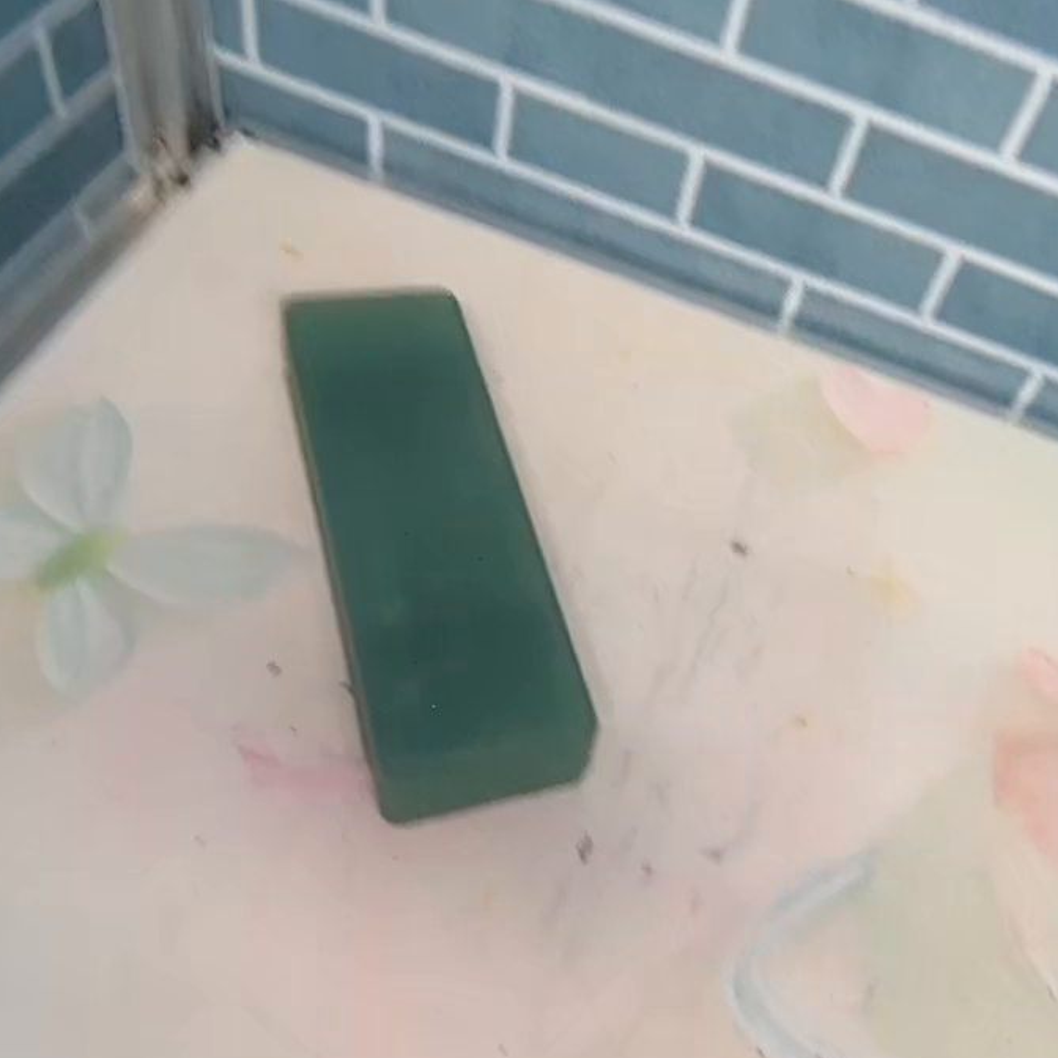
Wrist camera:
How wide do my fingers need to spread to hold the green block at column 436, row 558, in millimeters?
70 mm.
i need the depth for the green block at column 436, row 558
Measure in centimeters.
35.1 cm.
